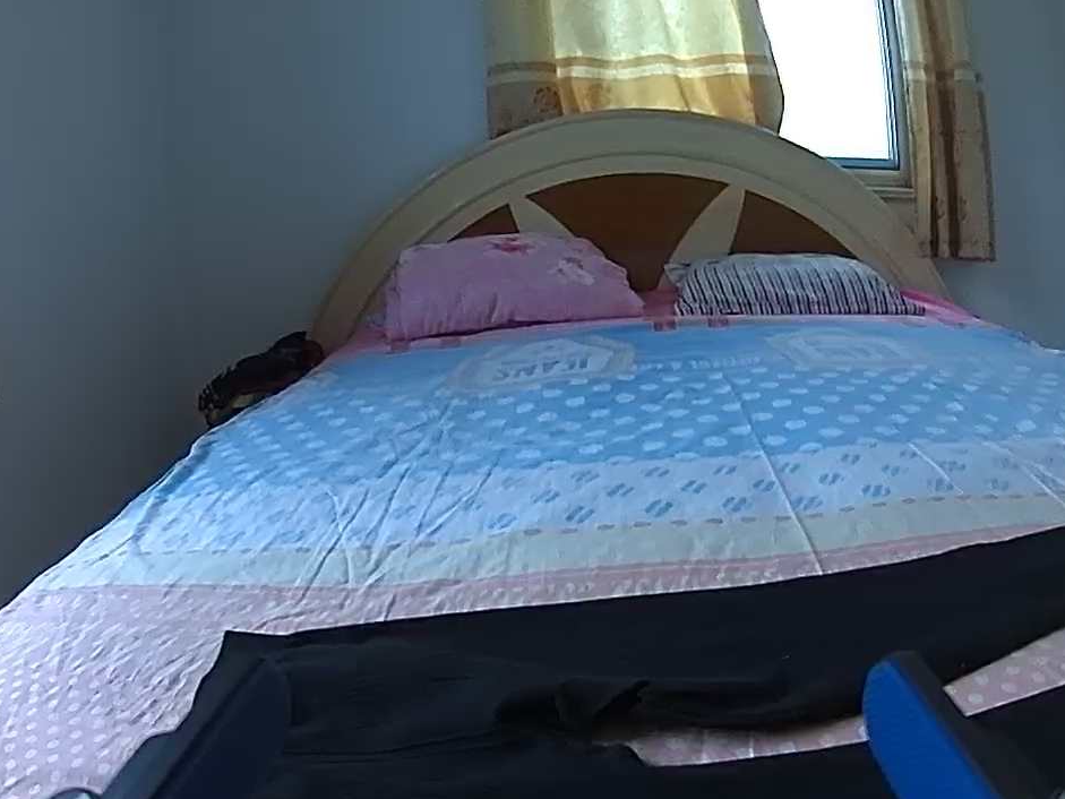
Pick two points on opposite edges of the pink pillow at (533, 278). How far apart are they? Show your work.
Real span ≈ 57.3 cm
Endpoints: (385, 294), (622, 269)
Span in the image = √((622 − 385)² + (294 − 269)²) = 238 px
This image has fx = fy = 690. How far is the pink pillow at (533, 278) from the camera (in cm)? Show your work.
Distance = focal length × real span ÷ span in the image = 690 × 57.3 ÷ 238 = 166.1 cm
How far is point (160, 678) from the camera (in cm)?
43.2
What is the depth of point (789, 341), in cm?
129.7
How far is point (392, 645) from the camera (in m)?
0.44
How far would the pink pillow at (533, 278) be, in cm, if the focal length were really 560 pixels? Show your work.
Distance = focal length × real span ÷ span in the image = 560 × 57.3 ÷ 238 = 134.8 cm
